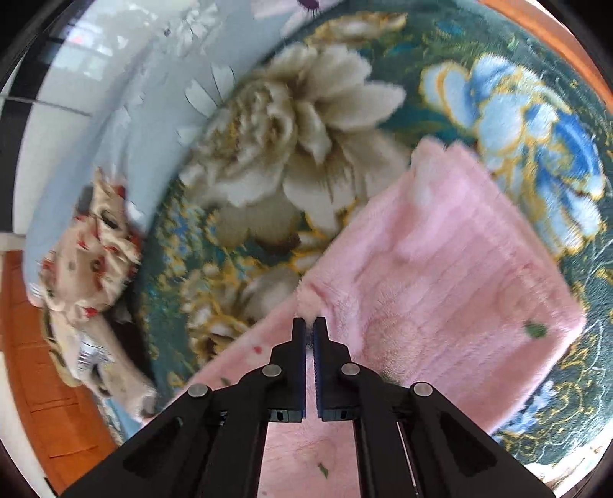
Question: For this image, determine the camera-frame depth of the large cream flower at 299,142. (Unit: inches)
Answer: 7.5 in.

